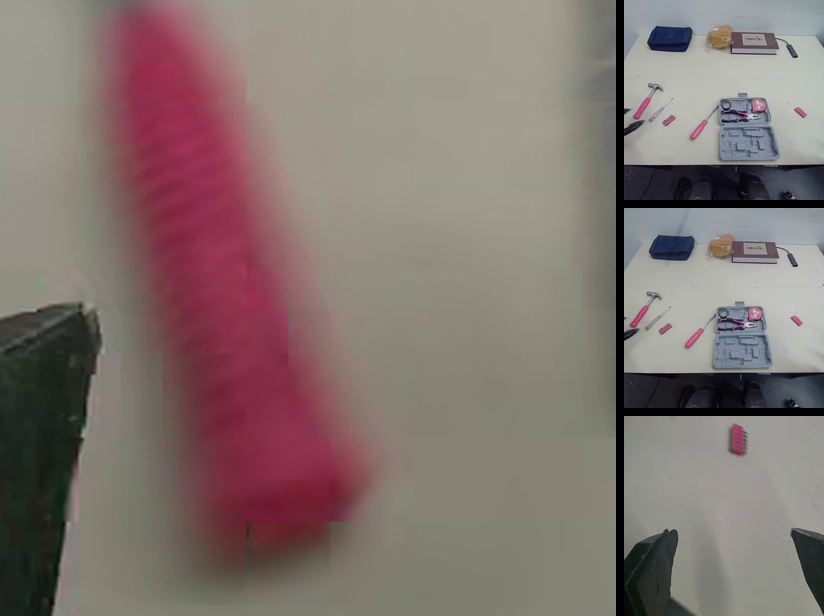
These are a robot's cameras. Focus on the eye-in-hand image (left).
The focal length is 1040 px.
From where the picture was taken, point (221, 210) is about 18cm away.
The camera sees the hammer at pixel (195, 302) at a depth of 17cm.
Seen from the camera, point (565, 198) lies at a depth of 18cm.
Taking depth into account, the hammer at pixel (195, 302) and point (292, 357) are 2cm apart.
